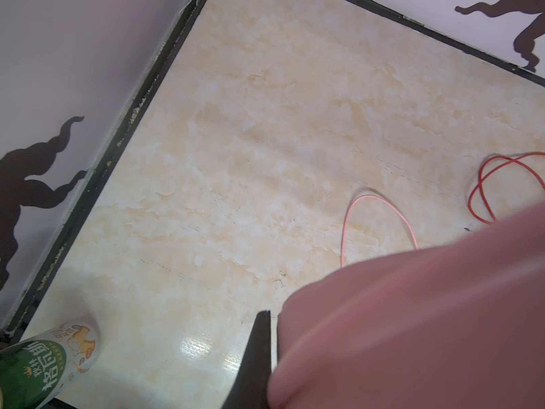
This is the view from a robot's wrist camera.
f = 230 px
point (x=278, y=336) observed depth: 9.9 centimeters
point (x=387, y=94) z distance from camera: 38.0 centimeters
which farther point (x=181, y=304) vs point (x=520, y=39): Point (x=520, y=39)
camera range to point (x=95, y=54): 31.8 centimeters
